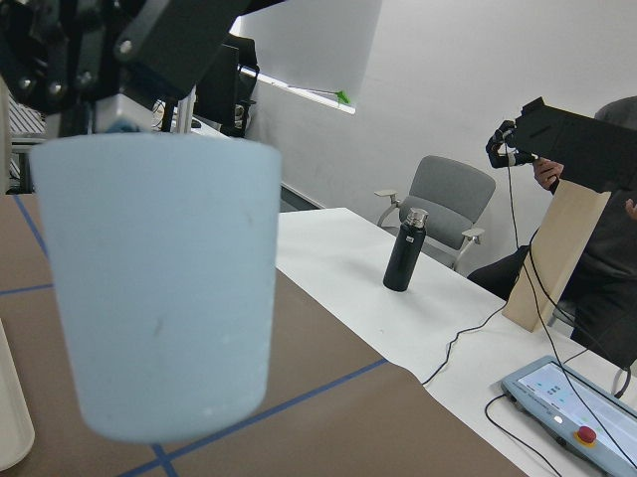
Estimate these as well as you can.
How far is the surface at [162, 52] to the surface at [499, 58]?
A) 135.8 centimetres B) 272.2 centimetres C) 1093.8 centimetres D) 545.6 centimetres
B

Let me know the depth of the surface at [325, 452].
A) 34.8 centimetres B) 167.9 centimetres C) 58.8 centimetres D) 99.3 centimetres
C

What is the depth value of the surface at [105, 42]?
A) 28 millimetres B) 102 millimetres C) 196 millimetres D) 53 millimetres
C

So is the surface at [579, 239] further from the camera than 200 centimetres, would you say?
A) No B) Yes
A

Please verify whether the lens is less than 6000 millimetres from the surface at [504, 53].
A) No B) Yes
B

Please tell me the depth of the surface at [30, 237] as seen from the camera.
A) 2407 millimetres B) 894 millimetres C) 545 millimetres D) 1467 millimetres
B

